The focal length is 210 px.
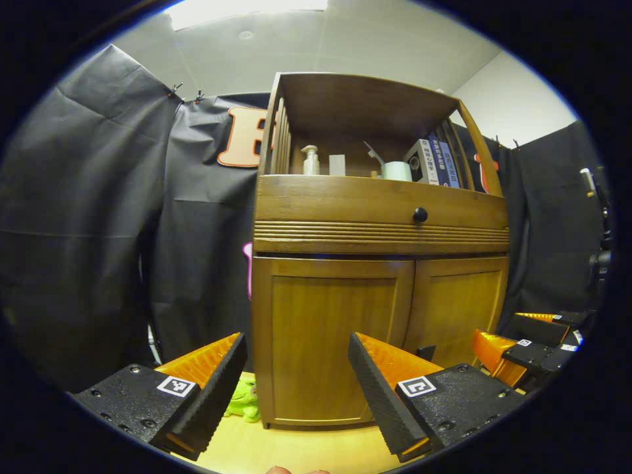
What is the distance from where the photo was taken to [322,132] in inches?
28.28

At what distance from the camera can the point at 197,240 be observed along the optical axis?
58.3 cm

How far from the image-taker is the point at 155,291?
481mm

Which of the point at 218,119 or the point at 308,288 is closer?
the point at 308,288

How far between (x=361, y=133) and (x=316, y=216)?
0.589m

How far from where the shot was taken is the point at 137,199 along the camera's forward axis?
0.415m

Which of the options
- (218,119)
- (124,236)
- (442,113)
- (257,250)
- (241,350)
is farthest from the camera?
(218,119)

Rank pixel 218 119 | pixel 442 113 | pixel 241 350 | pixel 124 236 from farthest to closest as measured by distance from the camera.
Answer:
pixel 218 119, pixel 442 113, pixel 124 236, pixel 241 350

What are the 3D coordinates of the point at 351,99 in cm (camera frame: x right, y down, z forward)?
(12.2, -48.2, 51.8)

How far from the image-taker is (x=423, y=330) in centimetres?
31.8

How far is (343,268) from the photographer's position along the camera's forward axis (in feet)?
1.047

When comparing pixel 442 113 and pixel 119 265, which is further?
pixel 442 113

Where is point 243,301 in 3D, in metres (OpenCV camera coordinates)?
(-0.237, 0.246, 0.642)

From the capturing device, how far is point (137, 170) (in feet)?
1.362

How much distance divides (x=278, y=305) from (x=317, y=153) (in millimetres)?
614

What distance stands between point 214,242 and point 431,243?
1.943 feet

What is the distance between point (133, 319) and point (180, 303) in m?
0.178

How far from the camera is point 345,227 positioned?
12.64 inches

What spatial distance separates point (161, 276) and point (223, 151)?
1.766 feet

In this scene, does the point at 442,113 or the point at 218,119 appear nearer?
the point at 442,113

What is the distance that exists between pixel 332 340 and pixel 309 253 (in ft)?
0.565

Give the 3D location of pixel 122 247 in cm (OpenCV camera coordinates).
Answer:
(-46.7, 2.8, 35.1)

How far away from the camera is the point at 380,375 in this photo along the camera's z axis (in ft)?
0.277
